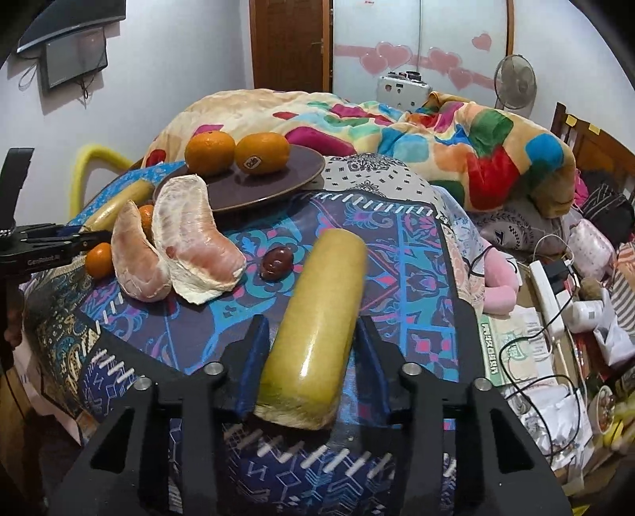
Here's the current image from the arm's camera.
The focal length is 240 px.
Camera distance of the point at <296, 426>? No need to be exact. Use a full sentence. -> The range from the camera to the point at <296, 426> is 3 inches.
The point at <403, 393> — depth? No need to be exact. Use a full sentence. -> From where the picture was taken, the point at <403, 393> is about 3 inches away.
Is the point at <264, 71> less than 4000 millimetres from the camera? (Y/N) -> Y
